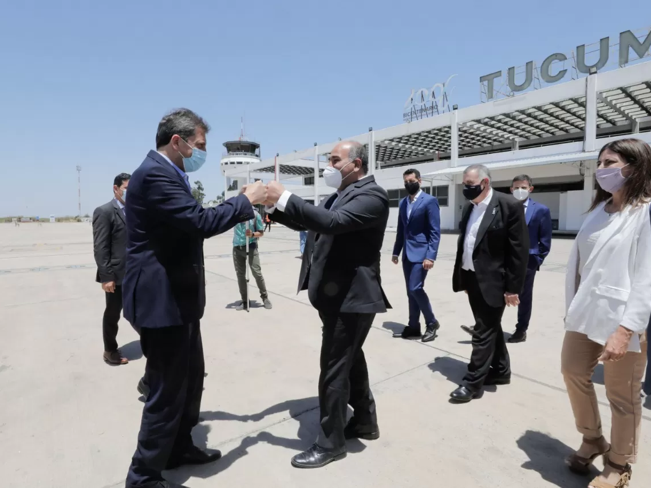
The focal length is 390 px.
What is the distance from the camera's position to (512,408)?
9.84 ft

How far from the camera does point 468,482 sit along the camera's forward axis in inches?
86.1

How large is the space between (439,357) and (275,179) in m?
2.62

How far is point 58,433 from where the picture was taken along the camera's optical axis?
2.81 m

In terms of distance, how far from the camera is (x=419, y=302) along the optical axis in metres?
4.59

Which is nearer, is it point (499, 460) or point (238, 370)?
point (499, 460)

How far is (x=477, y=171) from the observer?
3.35 meters

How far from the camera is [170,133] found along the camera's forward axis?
2.29 meters

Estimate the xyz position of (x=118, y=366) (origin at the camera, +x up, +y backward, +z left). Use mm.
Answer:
(-1267, -4084, 2136)

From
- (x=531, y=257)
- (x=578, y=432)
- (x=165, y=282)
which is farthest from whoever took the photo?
(x=531, y=257)

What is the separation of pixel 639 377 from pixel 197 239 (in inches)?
102

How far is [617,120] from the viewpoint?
26220mm

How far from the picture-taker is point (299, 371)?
3.83 m

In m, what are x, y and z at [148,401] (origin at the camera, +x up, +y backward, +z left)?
(-0.85, -2.14, 0.96)

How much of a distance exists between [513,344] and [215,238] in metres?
19.2

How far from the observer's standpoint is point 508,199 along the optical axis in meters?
3.28

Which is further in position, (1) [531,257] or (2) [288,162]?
(2) [288,162]

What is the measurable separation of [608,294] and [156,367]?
8.12 ft

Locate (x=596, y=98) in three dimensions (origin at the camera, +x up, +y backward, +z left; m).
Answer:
(7.49, -19.60, -13.98)

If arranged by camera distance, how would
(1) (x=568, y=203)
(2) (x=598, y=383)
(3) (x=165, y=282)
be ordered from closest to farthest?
1. (3) (x=165, y=282)
2. (2) (x=598, y=383)
3. (1) (x=568, y=203)

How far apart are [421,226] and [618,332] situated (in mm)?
3052

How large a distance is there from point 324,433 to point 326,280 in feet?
3.17
